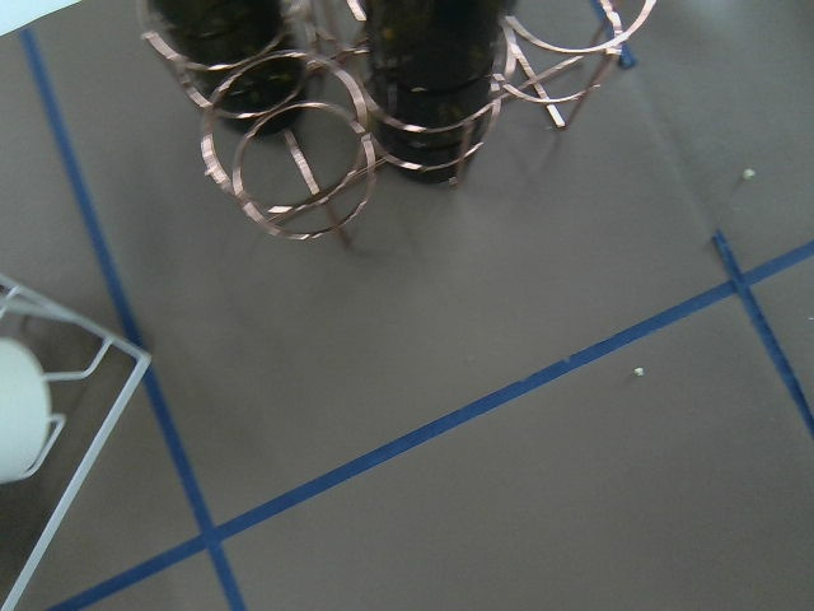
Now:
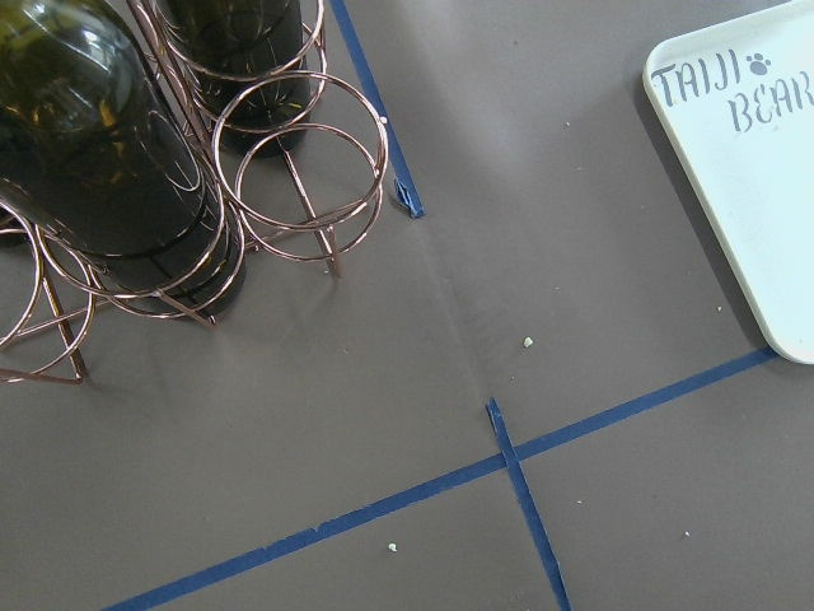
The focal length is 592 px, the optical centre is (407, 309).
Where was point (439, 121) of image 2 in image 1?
hidden
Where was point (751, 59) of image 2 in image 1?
out of view
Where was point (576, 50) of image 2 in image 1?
out of view
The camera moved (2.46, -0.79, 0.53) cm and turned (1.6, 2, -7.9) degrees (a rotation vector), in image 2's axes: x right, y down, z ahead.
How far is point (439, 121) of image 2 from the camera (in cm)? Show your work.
Match in image 1: hidden, so can't triangulate
Depth by eye ≈ 43.5 cm
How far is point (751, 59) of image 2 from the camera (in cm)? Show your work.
Match in image 1: out of view, so can't triangulate
Depth by eye ≈ 47.4 cm
